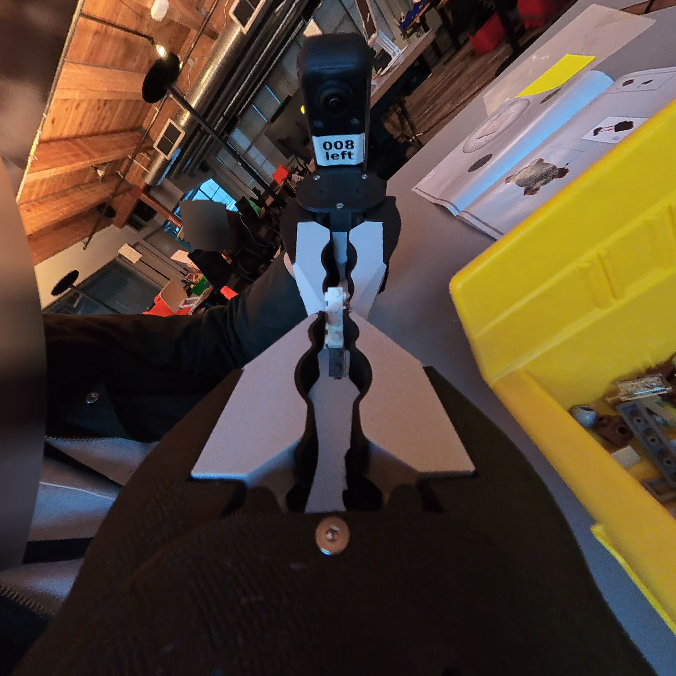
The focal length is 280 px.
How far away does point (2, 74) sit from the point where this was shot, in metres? Maybe 2.085 m.
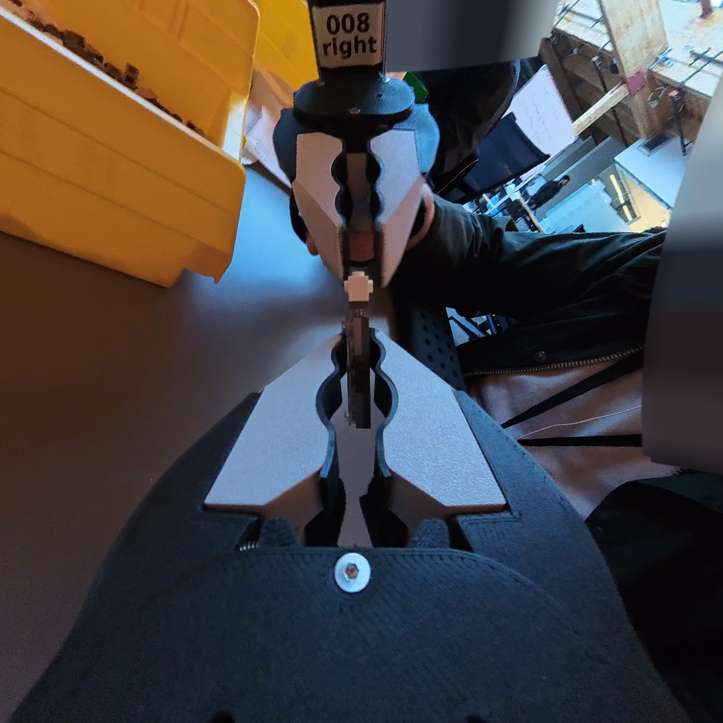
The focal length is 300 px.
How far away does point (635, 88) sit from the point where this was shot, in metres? Maybe 4.565 m.
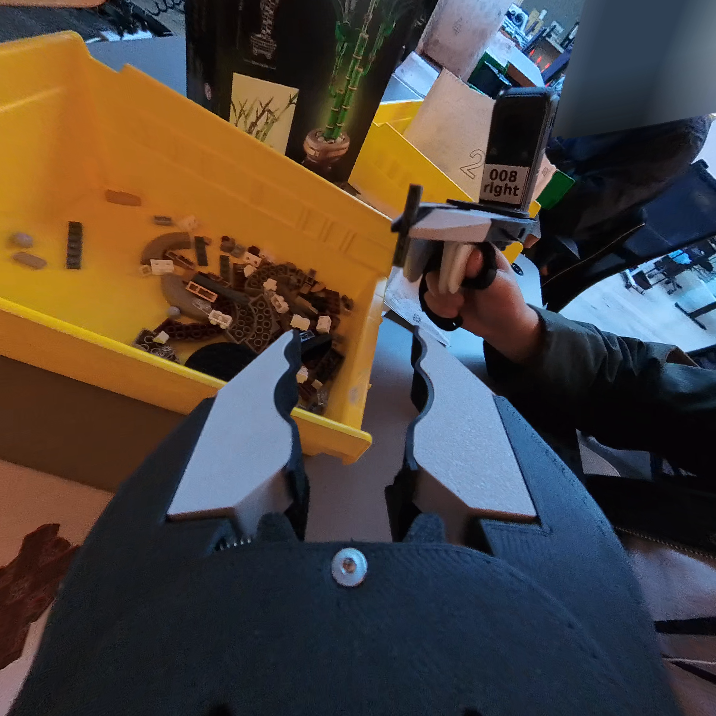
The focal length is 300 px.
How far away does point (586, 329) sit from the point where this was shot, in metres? Maybe 0.382 m.
